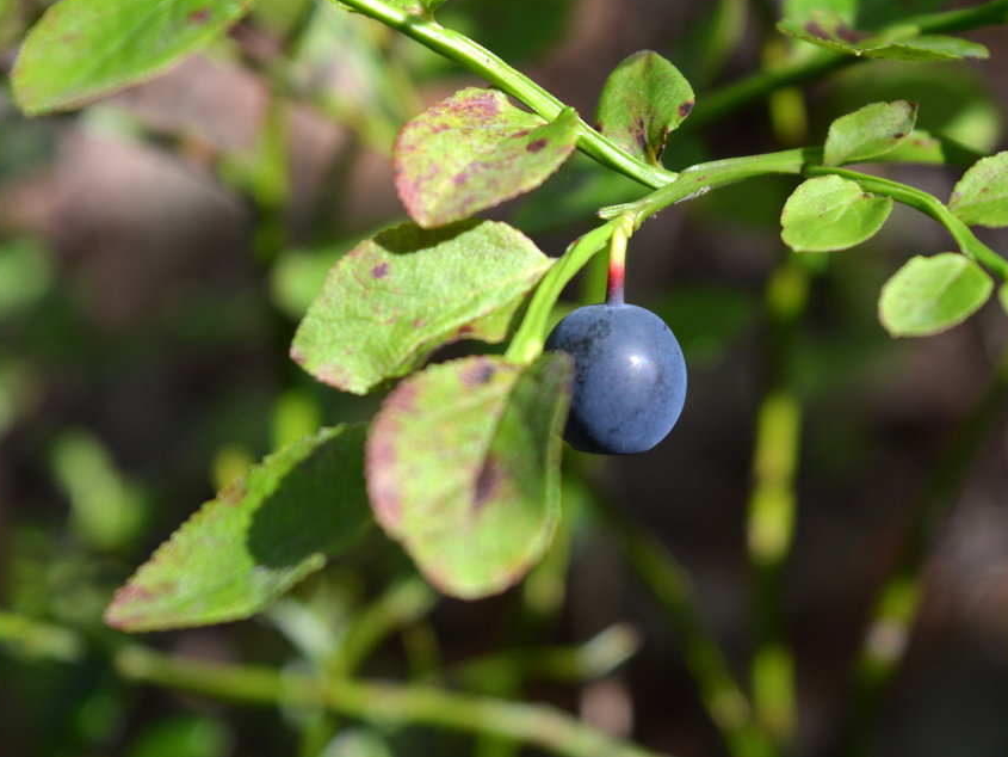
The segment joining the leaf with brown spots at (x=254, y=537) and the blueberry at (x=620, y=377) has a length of 2.1 cm.
